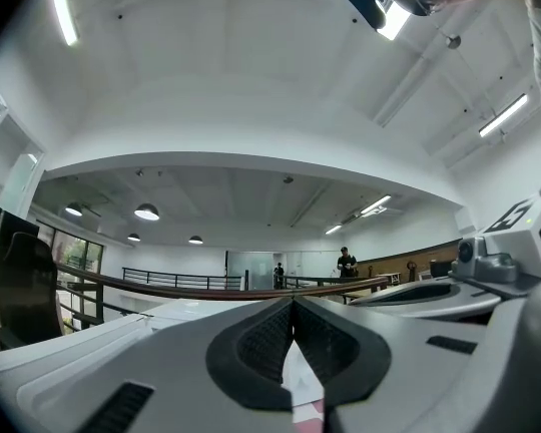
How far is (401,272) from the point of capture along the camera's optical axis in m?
3.546

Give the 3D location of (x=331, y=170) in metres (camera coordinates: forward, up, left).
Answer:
(1.518, 0.502, -0.649)

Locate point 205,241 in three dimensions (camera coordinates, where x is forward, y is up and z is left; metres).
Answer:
(5.775, -0.955, 2.567)

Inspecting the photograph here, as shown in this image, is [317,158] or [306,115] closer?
[317,158]

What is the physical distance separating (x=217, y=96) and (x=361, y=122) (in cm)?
214.1

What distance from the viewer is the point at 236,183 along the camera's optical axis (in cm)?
410.9

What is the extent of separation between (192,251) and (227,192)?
10.189 ft

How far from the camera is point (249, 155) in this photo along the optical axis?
1379 millimetres

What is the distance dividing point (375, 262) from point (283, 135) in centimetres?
538.4

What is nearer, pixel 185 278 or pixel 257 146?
pixel 257 146

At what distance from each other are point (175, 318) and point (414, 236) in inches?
217.86

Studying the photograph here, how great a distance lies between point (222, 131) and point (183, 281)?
6.042m

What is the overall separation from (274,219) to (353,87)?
4984mm

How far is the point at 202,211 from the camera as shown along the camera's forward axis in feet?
17.900

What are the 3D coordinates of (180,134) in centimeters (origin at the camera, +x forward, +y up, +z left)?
(139.5, 85.8, 96.0)

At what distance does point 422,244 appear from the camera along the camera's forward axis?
309.1 centimetres

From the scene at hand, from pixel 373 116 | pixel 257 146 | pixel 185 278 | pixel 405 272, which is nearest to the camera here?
pixel 257 146

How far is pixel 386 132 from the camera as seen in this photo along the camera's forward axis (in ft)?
6.469

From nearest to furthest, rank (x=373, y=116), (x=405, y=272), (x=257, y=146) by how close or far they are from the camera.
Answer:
(x=257, y=146) → (x=373, y=116) → (x=405, y=272)

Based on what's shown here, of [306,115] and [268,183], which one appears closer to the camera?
[306,115]

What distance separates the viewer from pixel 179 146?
1.323 meters

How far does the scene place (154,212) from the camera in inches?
106.36

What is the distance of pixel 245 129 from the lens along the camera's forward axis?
1.508 m
